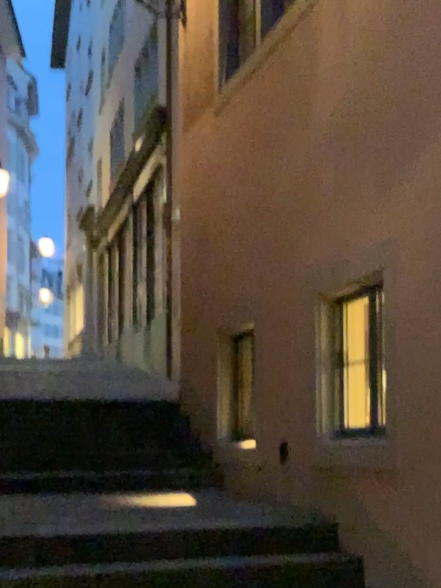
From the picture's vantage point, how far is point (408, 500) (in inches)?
183

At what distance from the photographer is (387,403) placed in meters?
4.92

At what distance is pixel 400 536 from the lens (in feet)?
15.4

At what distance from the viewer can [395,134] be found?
16.4 ft

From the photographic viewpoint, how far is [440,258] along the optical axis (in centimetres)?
451
